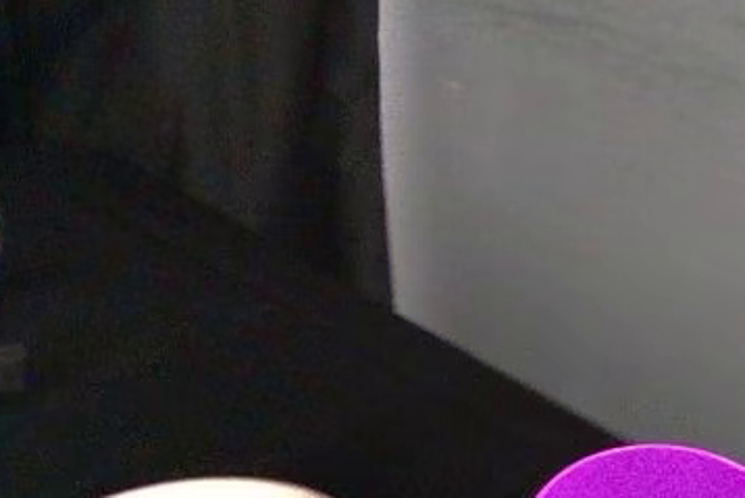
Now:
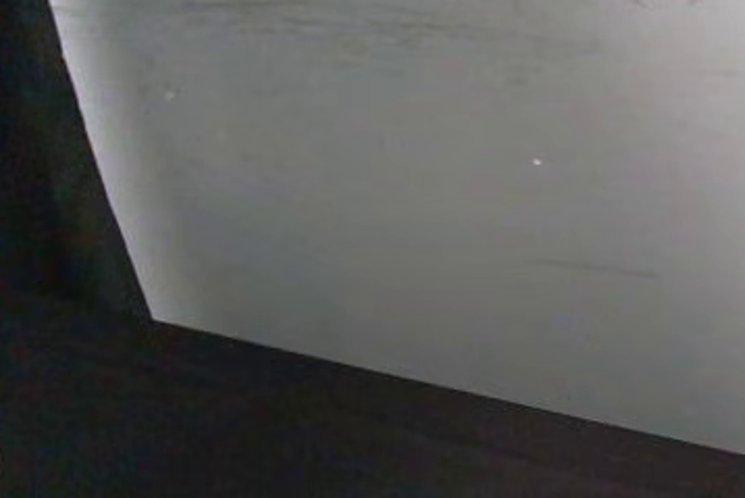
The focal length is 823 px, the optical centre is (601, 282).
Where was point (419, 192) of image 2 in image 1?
[675, 235]
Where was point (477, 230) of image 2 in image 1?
[724, 285]
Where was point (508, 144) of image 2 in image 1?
out of view
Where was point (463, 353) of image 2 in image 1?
[675, 394]
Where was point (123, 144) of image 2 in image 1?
[400, 118]
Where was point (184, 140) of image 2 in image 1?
[457, 128]
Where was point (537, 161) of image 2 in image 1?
out of view
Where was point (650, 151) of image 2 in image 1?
out of view
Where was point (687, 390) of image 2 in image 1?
out of view
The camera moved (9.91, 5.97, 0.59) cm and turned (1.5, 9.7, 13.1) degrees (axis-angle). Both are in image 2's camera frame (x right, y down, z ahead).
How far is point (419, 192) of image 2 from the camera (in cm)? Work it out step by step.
Same point in image 1: (675, 235)
Lens distortion: small
With the camera's turn undone = (675, 235) rotated by (-1.5, -9.7, -13.1) degrees = (526, 257)
Shift in x = 526 - 419 = 107 px
Pixels from centre = 526 - 601 = -75 px
Depth = (focal length * move right - pixels from centre * move ahead) / shift = (823 * 9.91 - (-75) * 0.59) / 107 = (8155.93 - (-44.25)) / 107 = 8200.18 / 107 = 76.6 cm
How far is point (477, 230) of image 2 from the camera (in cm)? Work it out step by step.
Same point in image 1: (724, 285)
Lens distortion: small
With the camera's turn undone = (724, 285) rotated by (-1.5, -9.7, -13.1) degrees = (585, 294)
Shift in x = 585 - 477 = 108 px
Pixels from centre = 585 - 601 = -16 px
Depth = (focal length * move right - pixels from centre * move ahead) / shift = (823 * 9.91 - (-16) * 0.59) / 108 = (8155.93 - (-9.44)) / 108 = 8165.37 / 108 = 75.6 cm
